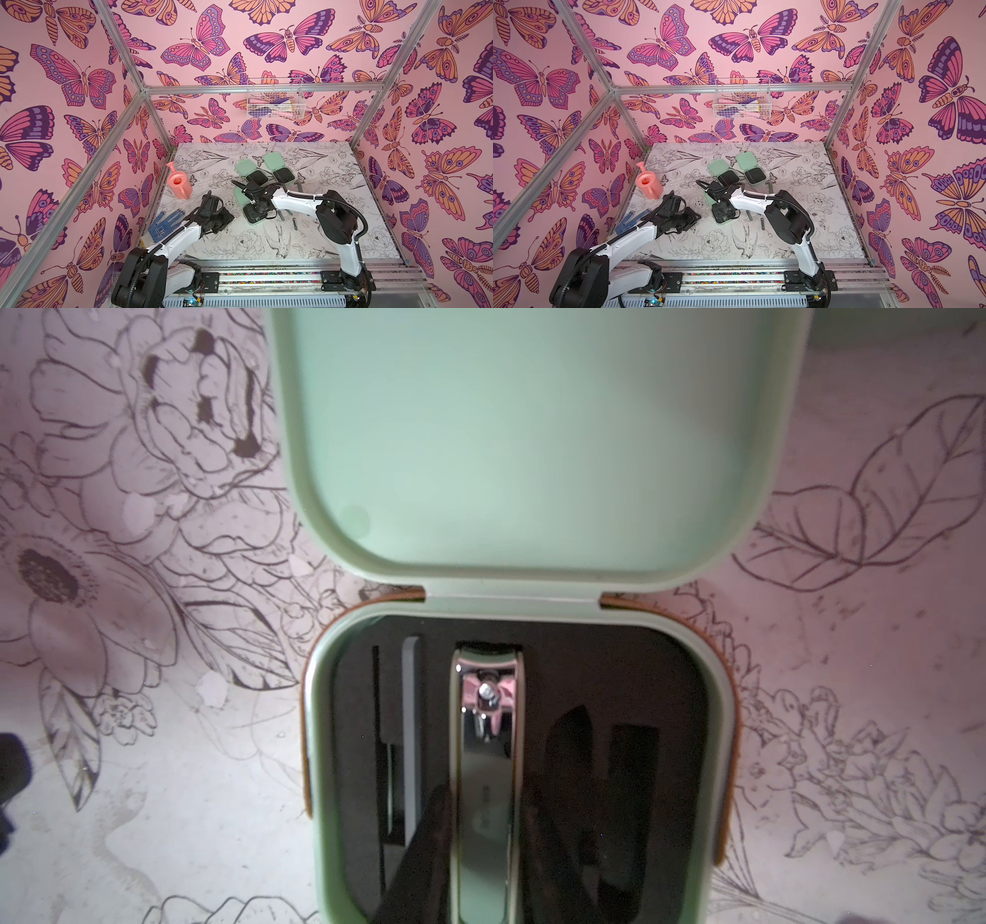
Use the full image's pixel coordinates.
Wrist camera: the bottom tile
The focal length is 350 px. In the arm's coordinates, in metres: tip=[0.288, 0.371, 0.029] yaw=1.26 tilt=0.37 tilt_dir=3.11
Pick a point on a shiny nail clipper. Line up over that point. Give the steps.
Shiny nail clipper: at (485, 761)
Spot straight below the gripper: (487, 806)
Offset right in the picture: about 0.000 m
Offset up in the picture: about 0.014 m
Picture right, in the arm's axes = (cos(yaw), sin(yaw)) = (cos(1.26), sin(1.26)) = (0.306, 0.952)
Picture up, in the arm's axes = (-sin(yaw), cos(yaw)) = (-0.952, 0.306)
Move = offset right * picture right + offset up * picture up = 0.000 * (0.306, 0.952) + 0.014 * (-0.952, 0.306) = (-0.013, 0.004) m
Goal = tip + move = (0.288, 0.371) + (-0.013, 0.004) = (0.275, 0.375) m
Distance to move = sqrt((-0.013)^2 + 0.004^2) = 0.014 m
Already lined up (within 0.02 m)? 0.014 < 0.02, so yes
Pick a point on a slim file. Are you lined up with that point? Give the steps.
Slim file: at (410, 735)
Spot straight below the gripper: (487, 806)
Offset right in the picture: about -0.022 m
Offset up in the picture: about 0.018 m
Picture right, in the arm's axes = (cos(yaw), sin(yaw)) = (cos(1.26), sin(1.26)) = (0.306, 0.952)
Picture up, in the arm's axes = (-sin(yaw), cos(yaw)) = (-0.952, 0.306)
Move = offset right * picture right + offset up * picture up = -0.022 * (0.306, 0.952) + 0.018 * (-0.952, 0.306) = (-0.024, -0.015) m
Goal = tip + move = (0.288, 0.371) + (-0.024, -0.015) = (0.264, 0.356) m
Distance to move = sqrt((-0.024)^2 + (-0.015)^2) = 0.028 m
Lined up (within 0.02 m)? 0.028 >= 0.02, so no
